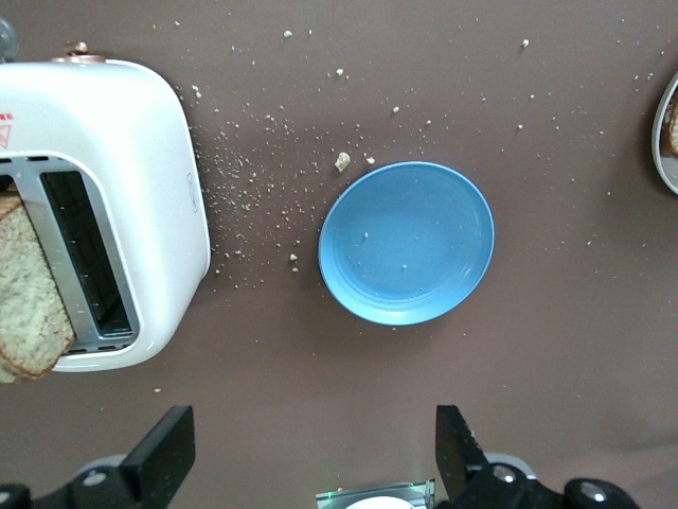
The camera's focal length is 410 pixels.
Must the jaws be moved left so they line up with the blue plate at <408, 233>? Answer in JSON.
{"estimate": false}
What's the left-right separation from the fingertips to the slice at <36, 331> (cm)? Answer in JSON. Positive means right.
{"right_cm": -19.2}
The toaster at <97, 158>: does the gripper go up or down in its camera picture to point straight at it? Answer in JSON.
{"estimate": "up"}
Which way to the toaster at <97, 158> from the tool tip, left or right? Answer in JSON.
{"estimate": "left"}
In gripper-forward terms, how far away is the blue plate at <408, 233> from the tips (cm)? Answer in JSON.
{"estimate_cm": 31.0}
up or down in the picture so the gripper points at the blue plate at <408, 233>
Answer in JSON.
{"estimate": "up"}
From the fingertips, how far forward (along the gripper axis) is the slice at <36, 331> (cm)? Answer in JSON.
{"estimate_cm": 10.4}
